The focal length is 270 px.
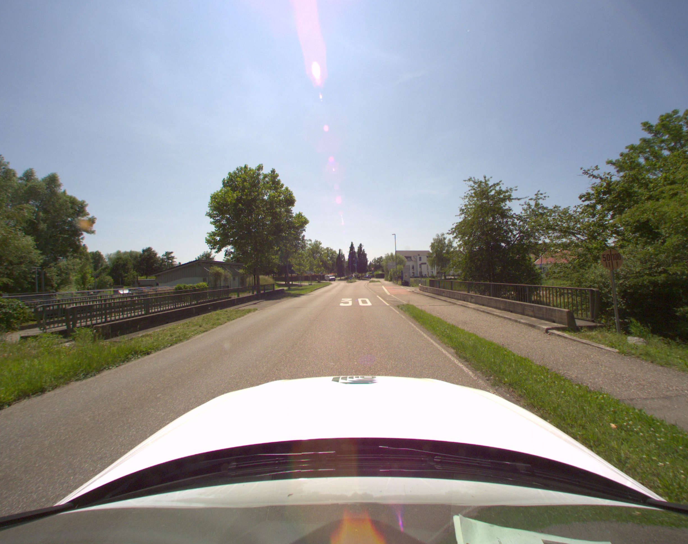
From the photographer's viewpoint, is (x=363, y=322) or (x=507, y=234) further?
(x=507, y=234)

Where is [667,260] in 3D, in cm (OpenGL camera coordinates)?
(799, 29, -649)

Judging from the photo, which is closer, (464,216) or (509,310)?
(509,310)

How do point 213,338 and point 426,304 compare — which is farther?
point 426,304

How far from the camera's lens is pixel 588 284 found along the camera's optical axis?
8169 millimetres

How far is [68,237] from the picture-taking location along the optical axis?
3430 cm

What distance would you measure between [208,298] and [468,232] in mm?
17221

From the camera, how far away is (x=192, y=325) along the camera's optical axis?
9007 mm

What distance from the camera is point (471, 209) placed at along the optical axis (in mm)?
20121

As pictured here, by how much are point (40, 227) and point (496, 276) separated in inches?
1772

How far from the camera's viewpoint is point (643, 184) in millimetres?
8030

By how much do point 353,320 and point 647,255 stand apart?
7.71 metres

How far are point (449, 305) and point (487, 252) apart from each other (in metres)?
8.37

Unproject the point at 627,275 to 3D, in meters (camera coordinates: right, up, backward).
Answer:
(7.33, -0.09, -6.82)

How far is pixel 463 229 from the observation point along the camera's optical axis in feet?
64.1

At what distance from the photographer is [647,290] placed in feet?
22.5

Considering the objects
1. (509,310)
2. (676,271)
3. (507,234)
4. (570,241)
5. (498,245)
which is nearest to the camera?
(676,271)

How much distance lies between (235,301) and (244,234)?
10.3 metres

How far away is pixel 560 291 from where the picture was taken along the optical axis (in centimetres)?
826

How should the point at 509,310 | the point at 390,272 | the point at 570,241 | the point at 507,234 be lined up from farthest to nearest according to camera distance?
1. the point at 390,272
2. the point at 507,234
3. the point at 570,241
4. the point at 509,310

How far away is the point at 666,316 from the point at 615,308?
1.00m

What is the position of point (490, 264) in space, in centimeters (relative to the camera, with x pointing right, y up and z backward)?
(1157, 58, -2103)

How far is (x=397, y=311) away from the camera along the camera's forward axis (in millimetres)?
10874
